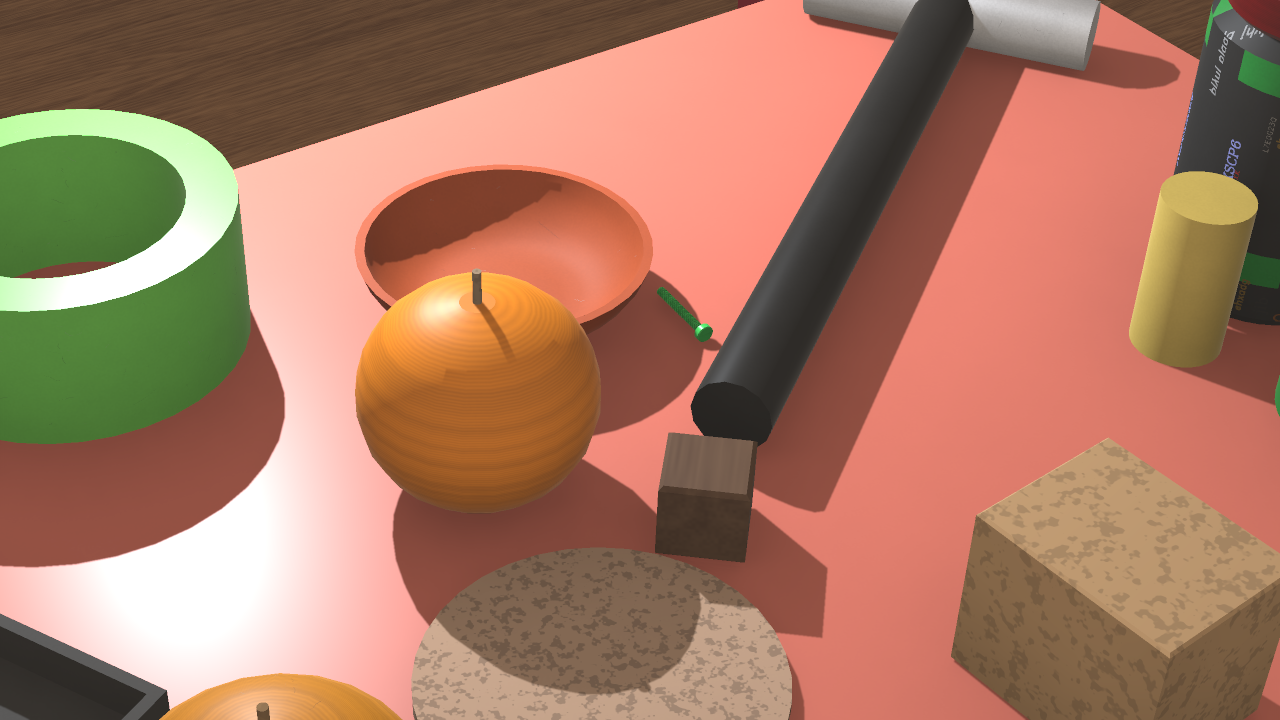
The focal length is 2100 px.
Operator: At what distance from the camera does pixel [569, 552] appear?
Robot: 22.7 inches
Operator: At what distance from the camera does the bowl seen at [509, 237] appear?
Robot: 27.2 inches
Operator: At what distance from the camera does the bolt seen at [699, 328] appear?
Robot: 25.8 inches
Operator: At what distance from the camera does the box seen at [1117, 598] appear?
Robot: 19.7 inches
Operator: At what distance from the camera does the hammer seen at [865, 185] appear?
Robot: 27.1 inches
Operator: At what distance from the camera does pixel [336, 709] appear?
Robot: 17.4 inches
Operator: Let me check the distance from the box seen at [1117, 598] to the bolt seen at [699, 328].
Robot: 7.6 inches
